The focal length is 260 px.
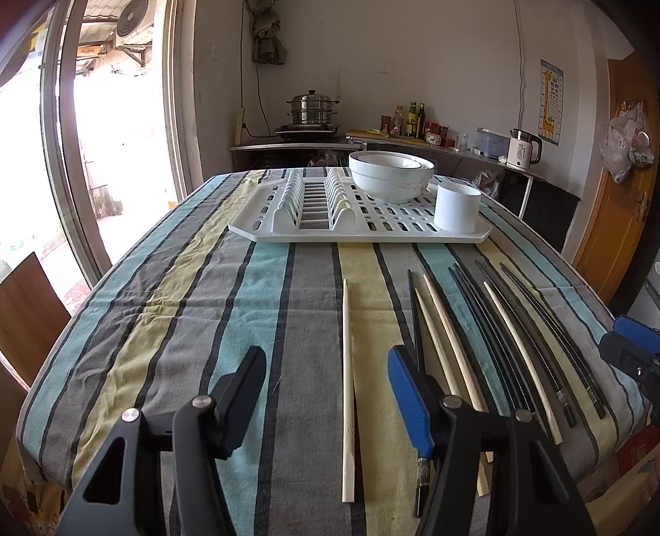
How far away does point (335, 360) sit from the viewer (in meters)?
0.180

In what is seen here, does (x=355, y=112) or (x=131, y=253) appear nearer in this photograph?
(x=131, y=253)

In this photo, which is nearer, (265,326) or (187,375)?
(187,375)

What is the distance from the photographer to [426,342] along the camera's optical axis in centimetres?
19.4

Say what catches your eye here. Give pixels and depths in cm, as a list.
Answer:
- white cup [456,207]: 32.2 cm
- striped tablecloth [254,289]: 24.4 cm
- mixed chopsticks [497,331]: 19.7 cm
- white drying rack [287,230]: 32.4 cm

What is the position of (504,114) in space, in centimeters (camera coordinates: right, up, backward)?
(121.4, 109.5, -125.5)

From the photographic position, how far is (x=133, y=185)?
5.934ft

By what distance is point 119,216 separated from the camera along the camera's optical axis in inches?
82.32

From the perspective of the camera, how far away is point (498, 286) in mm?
257

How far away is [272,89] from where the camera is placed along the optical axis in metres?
1.461

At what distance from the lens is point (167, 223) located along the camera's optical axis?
1.284ft

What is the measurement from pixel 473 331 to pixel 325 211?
0.905 ft

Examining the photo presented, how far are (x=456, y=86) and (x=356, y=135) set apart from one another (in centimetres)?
88.5

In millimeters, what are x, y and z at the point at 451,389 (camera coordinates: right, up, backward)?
(87, -85, -155)

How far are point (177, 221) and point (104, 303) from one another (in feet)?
0.720

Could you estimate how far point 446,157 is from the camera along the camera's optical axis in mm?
1524

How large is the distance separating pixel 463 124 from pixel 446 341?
5.812ft
